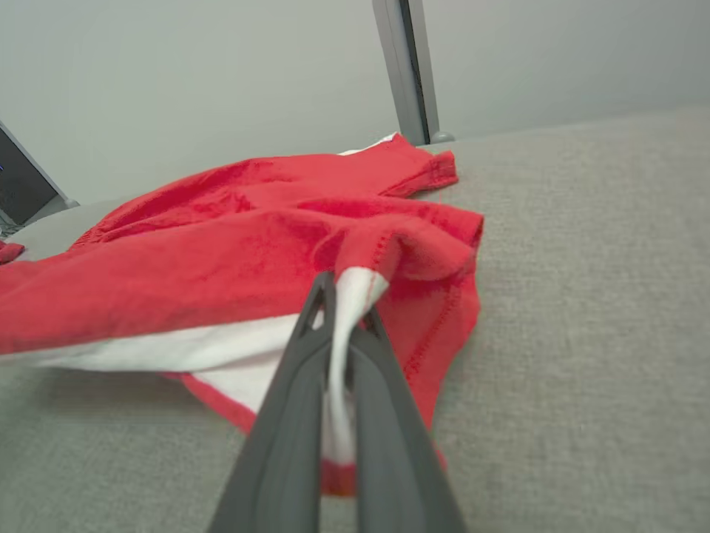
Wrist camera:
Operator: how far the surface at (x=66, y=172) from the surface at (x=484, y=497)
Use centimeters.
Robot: 117.7 centimeters
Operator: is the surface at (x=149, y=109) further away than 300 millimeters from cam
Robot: yes
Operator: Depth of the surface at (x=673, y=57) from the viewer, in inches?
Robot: 17.4 inches
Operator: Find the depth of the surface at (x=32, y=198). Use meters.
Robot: 1.775 meters
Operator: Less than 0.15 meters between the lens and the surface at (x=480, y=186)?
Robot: no
